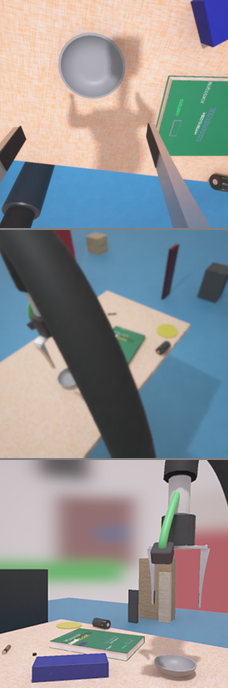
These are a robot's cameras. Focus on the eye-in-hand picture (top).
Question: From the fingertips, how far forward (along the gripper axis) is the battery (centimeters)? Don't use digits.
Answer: eleven centimetres

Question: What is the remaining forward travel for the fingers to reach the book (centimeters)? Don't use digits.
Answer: twelve centimetres

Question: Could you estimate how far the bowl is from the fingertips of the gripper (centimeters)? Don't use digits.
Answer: thirteen centimetres

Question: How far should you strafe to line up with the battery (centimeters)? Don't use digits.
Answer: right: twenty-seven centimetres

